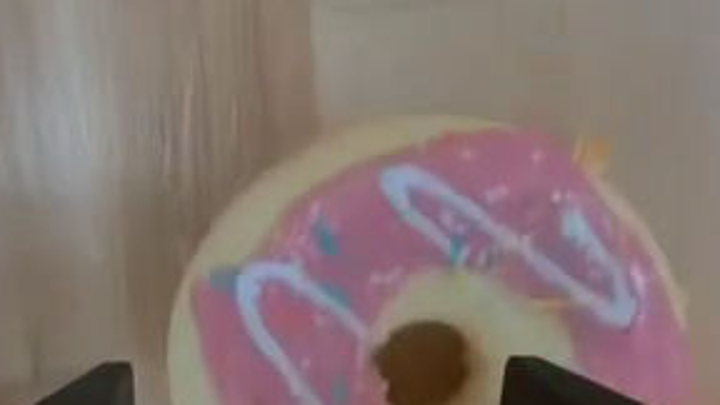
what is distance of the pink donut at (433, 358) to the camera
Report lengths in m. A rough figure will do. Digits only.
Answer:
0.13
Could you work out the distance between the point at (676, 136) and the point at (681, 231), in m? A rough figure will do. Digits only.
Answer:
0.02
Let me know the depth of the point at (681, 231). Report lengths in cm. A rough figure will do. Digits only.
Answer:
16
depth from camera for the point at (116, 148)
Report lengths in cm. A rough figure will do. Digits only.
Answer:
14
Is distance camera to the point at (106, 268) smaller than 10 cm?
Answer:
no
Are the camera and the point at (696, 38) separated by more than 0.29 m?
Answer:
no
